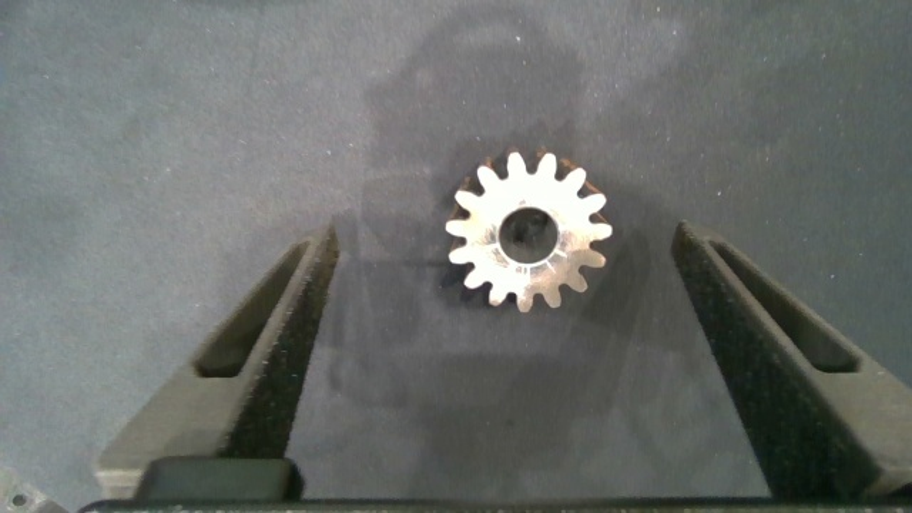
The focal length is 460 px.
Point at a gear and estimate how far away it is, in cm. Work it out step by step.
Pixel: (527, 193)
Opposite edges: (448, 232), (612, 232)
Size in the image = 612 - 448 = 164 px
Actual size ≈ 4.2 cm
Distance = focal length · actual size / size in the image = 460 · 4.2 / 164 = 11.8 cm
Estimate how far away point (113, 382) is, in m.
0.17
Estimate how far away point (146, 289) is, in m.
0.16
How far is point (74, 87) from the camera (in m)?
0.14
